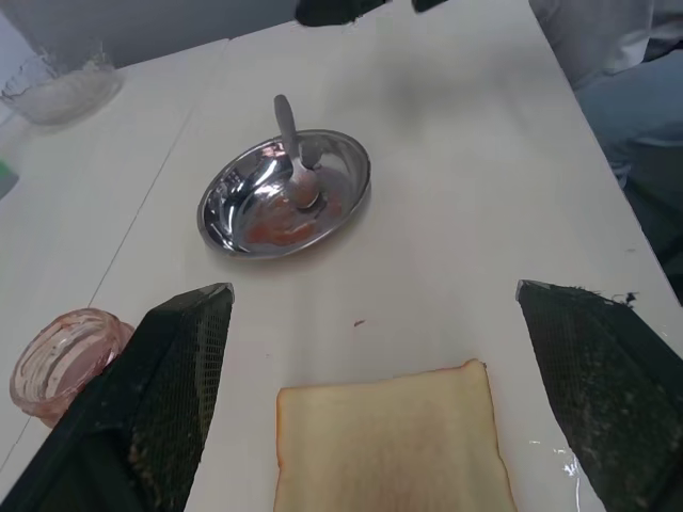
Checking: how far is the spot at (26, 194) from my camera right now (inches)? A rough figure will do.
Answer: ~19 inches.
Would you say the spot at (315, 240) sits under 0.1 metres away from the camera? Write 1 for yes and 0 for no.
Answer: 0
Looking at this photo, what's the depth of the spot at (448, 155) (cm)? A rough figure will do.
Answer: ~32 centimetres.
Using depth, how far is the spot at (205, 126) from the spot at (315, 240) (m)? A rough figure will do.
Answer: ~0.27 metres.
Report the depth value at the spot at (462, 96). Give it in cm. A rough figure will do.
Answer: ~37 centimetres.
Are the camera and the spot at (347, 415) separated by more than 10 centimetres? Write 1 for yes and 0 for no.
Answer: 1
